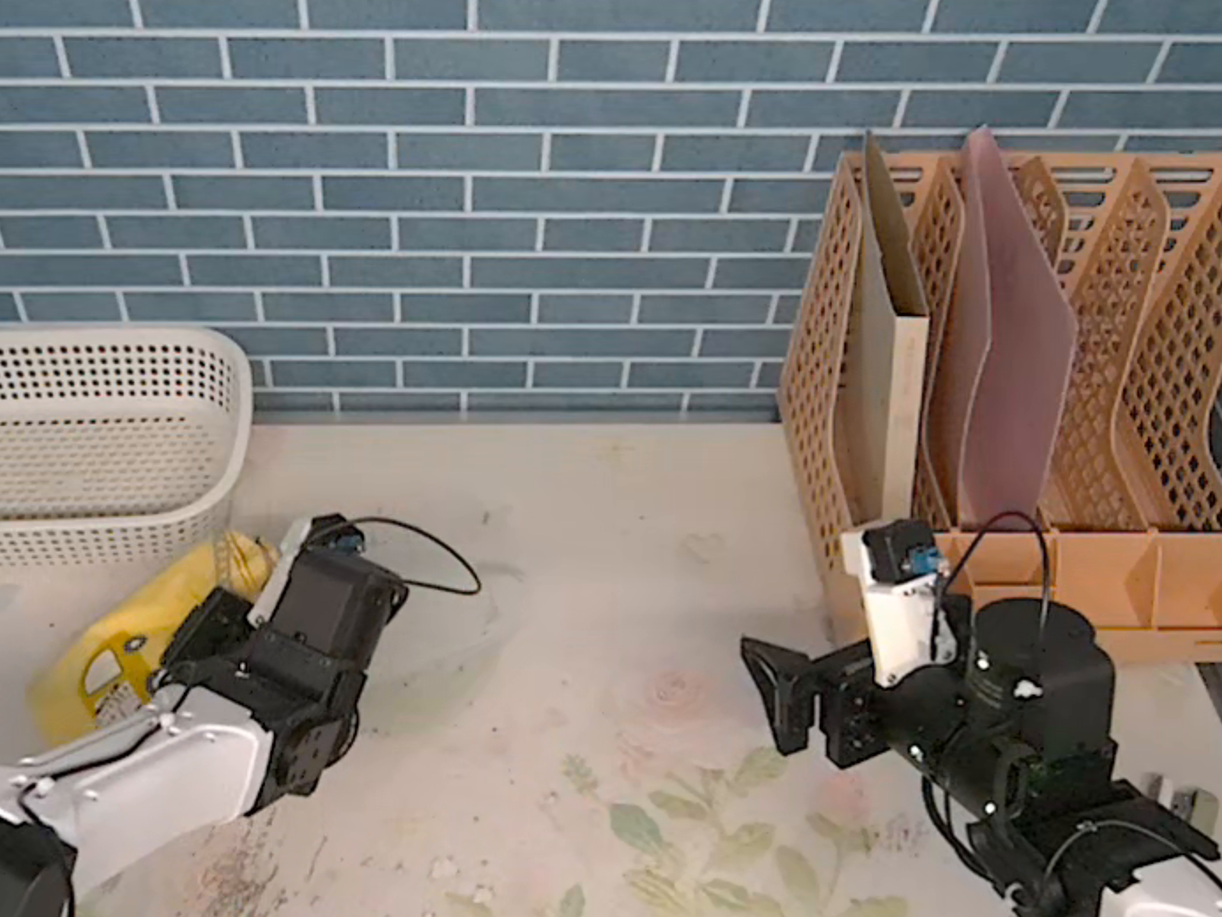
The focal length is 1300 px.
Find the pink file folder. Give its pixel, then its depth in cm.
(1005, 329), 93.7 cm
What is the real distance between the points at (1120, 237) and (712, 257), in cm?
33.1
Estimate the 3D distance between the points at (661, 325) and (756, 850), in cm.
48.4
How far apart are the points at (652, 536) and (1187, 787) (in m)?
0.455
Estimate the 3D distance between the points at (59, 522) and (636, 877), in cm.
53.1
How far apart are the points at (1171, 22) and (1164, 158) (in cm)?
12.0
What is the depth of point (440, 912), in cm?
92.3
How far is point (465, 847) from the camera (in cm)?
96.1
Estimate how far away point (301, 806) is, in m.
0.974
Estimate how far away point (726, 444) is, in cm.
121.7
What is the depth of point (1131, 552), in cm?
104.4
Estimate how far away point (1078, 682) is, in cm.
62.4
